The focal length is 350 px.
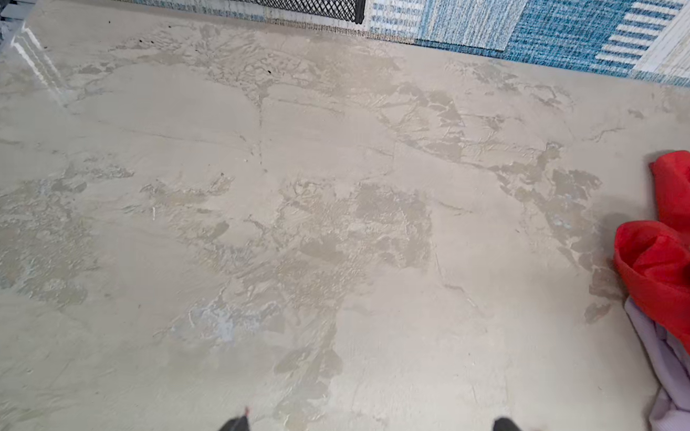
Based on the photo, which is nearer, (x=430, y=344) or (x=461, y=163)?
(x=430, y=344)

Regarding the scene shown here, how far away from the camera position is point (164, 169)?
1.091 feet

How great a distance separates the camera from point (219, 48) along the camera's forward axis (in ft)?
1.40

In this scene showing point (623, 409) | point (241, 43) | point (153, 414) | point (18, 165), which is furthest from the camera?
point (241, 43)

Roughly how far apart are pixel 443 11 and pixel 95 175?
1.414 ft

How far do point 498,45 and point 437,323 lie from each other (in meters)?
0.40

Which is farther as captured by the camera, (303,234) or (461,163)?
(461,163)

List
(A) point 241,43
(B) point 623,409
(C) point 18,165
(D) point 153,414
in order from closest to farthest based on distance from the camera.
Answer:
(D) point 153,414
(B) point 623,409
(C) point 18,165
(A) point 241,43

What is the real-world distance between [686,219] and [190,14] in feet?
1.94

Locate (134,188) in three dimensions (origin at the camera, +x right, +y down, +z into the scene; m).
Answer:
(-0.179, -0.020, 0.319)

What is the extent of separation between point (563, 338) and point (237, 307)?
0.893 ft

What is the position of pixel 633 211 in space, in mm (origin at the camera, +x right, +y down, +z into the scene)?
(319, -4, 368)

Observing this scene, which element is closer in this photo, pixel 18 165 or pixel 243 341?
pixel 243 341

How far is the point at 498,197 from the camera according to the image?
358 mm

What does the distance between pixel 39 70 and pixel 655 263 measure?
0.60 m

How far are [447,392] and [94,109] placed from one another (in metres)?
0.40

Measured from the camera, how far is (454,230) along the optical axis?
1.085 ft

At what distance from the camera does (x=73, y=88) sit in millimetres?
370

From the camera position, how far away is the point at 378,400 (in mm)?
249

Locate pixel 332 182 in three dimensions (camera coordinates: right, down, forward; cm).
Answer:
(-1.1, -2.9, 34.4)

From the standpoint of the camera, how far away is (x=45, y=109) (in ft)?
1.16

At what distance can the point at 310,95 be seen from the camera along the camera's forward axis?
1.321ft

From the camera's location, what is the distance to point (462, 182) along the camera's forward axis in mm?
361
